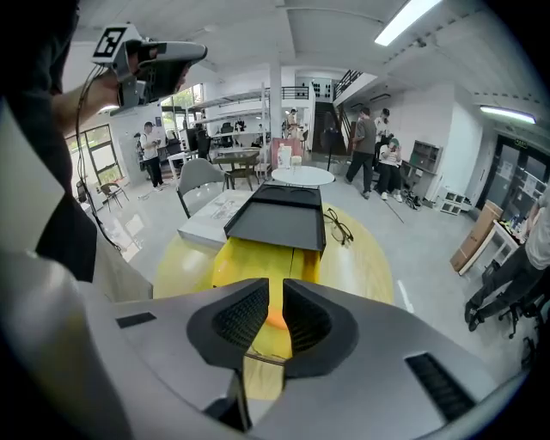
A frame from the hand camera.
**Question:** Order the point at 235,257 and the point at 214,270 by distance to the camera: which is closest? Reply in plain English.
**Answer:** Of the point at 235,257 and the point at 214,270, the shallower in depth is the point at 214,270.

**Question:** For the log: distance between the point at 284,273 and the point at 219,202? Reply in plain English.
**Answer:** The direct distance between the point at 284,273 and the point at 219,202 works out to 32.5 cm.

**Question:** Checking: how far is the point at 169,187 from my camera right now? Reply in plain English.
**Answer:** From the lens, the point at 169,187 is about 292.8 cm away.

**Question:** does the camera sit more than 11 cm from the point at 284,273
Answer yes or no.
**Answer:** yes

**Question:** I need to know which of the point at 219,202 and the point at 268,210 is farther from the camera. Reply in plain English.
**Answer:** Measured from the camera, the farther of the point at 219,202 and the point at 268,210 is the point at 219,202.

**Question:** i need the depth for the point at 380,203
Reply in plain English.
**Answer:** The depth of the point at 380,203 is 203.1 cm.

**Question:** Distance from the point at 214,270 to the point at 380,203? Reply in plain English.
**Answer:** Between the point at 380,203 and the point at 214,270, the distance is 274.3 cm.

